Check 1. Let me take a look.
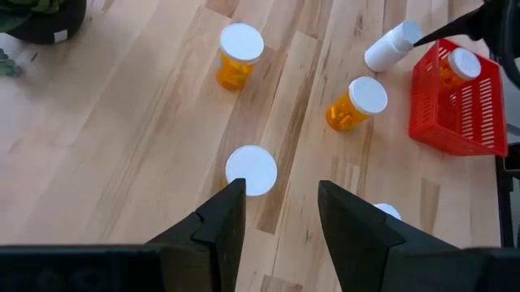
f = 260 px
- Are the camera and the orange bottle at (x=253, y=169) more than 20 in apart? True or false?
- false
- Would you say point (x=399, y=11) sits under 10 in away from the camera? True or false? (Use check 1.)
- false
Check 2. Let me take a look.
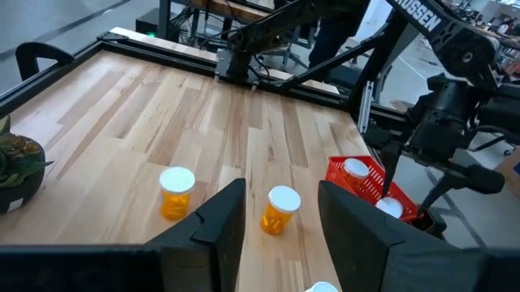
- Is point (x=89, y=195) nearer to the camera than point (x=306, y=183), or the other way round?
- point (x=89, y=195)
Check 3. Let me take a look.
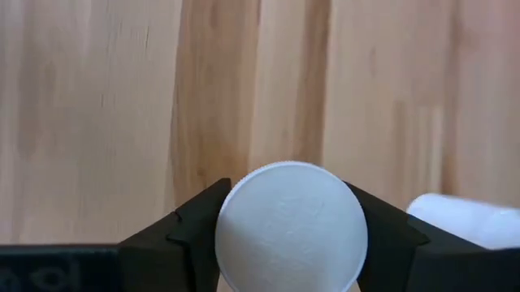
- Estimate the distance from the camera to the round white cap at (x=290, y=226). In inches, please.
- 3 in
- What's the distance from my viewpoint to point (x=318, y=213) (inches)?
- 3 in
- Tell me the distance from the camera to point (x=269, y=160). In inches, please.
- 6 in
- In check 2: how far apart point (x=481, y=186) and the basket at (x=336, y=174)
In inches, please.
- 8 in
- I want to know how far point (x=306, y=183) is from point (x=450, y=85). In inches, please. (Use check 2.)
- 11 in
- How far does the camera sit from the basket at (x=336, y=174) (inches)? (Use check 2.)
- 19 in
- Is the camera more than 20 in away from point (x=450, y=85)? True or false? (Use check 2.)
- false
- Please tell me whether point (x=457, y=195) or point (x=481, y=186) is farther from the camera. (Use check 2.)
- point (x=457, y=195)
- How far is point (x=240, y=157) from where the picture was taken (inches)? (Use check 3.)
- 6 in
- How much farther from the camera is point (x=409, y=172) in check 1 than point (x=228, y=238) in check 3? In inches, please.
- 11 in
